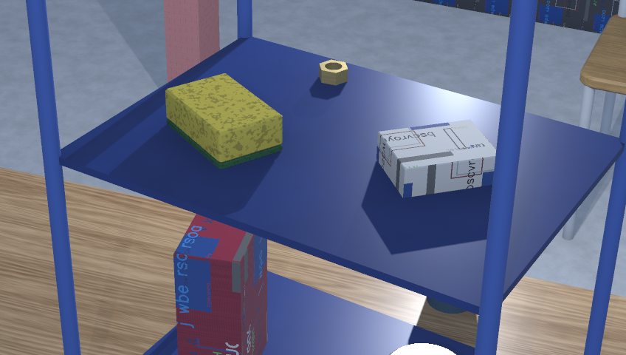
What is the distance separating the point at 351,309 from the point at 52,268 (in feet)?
1.159

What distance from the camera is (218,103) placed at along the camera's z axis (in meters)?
1.082

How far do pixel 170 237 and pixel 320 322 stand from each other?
24.9 cm

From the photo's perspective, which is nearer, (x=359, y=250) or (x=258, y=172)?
(x=359, y=250)

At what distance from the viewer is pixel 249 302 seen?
3.958ft

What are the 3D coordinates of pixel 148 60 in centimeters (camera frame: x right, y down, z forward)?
(-53.2, -37.7, 401.0)

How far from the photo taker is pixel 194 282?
1.171 metres

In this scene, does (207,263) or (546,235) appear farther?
(207,263)

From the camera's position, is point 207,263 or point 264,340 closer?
point 207,263

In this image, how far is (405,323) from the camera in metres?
1.349

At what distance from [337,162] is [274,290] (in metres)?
0.361

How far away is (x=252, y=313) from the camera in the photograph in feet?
4.023

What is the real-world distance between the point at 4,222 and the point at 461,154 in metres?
0.705

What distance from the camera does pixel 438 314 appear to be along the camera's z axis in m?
1.376

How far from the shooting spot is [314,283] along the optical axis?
4.664 feet

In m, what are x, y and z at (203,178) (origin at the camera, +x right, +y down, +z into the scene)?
(-0.092, 0.001, 1.043)

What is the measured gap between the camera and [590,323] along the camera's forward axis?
1215 millimetres

